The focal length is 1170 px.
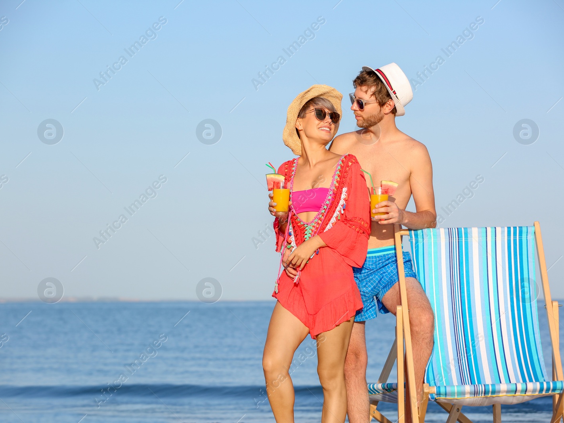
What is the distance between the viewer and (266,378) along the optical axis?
235 inches

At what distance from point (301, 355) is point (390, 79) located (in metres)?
3.66

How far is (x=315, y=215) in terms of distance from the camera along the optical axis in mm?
6495

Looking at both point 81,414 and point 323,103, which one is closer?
point 323,103

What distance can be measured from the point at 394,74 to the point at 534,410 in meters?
10.2

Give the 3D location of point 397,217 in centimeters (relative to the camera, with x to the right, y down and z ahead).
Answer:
(64, 4, 651)

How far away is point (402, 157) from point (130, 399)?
1335 cm

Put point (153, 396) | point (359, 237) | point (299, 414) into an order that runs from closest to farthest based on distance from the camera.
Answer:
1. point (359, 237)
2. point (299, 414)
3. point (153, 396)

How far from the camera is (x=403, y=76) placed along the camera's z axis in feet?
24.6

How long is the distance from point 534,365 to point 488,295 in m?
0.59

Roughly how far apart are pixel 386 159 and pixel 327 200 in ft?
4.39

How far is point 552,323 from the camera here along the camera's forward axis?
685 centimetres

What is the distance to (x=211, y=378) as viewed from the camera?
25493mm

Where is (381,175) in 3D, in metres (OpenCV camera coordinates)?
(0.64, -0.23, 7.57)

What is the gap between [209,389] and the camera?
2266cm

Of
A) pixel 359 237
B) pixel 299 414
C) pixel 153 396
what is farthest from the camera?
pixel 153 396

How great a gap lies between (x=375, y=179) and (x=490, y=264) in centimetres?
91

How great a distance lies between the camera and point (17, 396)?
71.4 ft

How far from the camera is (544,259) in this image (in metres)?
7.07

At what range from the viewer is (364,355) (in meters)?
7.18

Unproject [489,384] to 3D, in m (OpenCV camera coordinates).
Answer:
(1.13, 0.94, 6.36)

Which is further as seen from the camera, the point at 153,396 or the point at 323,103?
the point at 153,396

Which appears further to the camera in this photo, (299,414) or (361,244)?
(299,414)
